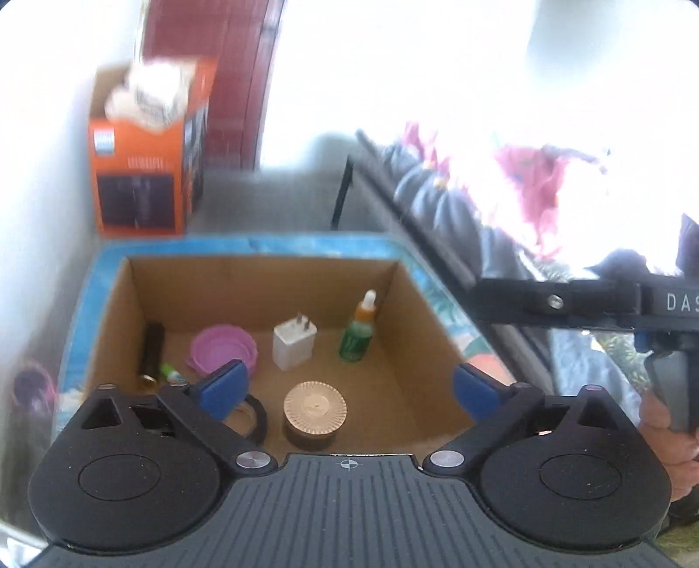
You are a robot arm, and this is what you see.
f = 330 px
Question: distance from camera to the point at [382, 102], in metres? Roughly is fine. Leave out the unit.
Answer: 1.81

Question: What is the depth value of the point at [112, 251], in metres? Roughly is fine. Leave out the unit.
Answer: 0.42

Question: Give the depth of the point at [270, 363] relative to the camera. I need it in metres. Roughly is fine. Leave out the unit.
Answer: 0.35

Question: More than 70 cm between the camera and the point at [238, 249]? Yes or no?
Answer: no

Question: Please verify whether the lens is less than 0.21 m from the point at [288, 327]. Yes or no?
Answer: no

